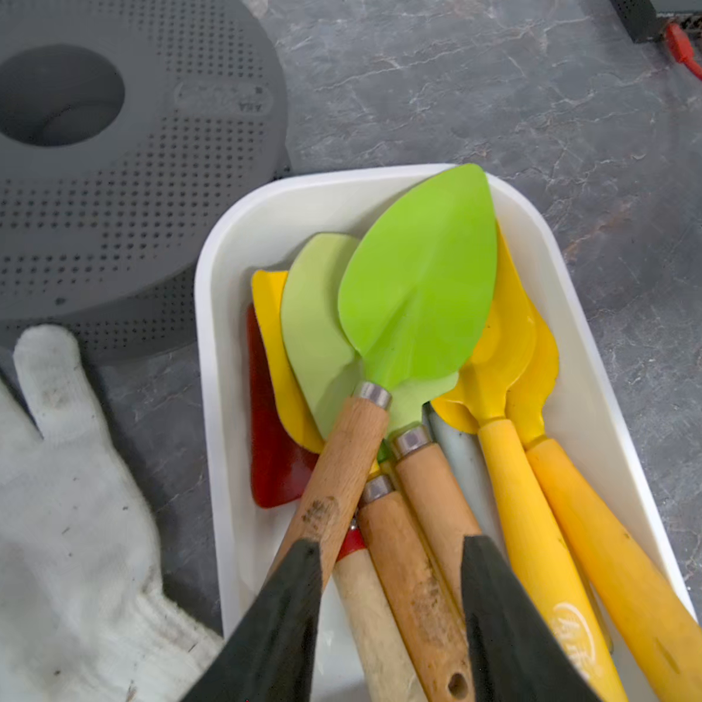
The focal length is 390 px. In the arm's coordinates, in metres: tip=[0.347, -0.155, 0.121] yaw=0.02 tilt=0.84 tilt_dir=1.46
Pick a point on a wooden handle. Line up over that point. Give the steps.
Wooden handle: at (685, 668)
Spot straight below the gripper: (358, 535)
Gap right in the picture ~ 0.107 m
Gap up in the picture ~ -0.036 m
Picture right, in the arm's axes = (cos(yaw), sin(yaw)) = (cos(0.02), sin(0.02)) = (1.000, 0.020)
Picture up, in the arm's axes = (-sin(yaw), cos(yaw)) = (-0.020, 1.000)
Move = gap right * picture right + gap up * picture up = 0.107 * (1.000, 0.020) + (-0.036) * (-0.020, 1.000) = (0.108, -0.034) m
Target = tip + move = (0.347, -0.155) + (0.108, -0.034) = (0.455, -0.189) m
Length of the move = sqrt(0.108**2 + (-0.034)**2) = 0.113 m
Lined up to begin with (within 0.02 m)? 0.113 >= 0.02, so no
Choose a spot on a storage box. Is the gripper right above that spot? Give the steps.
Storage box: at (260, 232)
Spot straight below the gripper: (358, 535)
Gap right in the picture ~ -0.049 m
Gap up in the picture ~ 0.117 m
Picture right, in the arm's axes = (cos(yaw), sin(yaw)) = (cos(0.02), sin(0.02)) = (1.000, 0.020)
Picture up, in the arm's axes = (-sin(yaw), cos(yaw)) = (-0.020, 1.000)
Move = gap right * picture right + gap up * picture up = -0.049 * (1.000, 0.020) + 0.117 * (-0.020, 1.000) = (-0.051, 0.116) m
Target = tip + move = (0.347, -0.155) + (-0.051, 0.116) = (0.296, -0.039) m
Length of the move = sqrt((-0.051)**2 + 0.116**2) = 0.127 m
Lined up (within 0.02 m)? 0.127 >= 0.02, so no
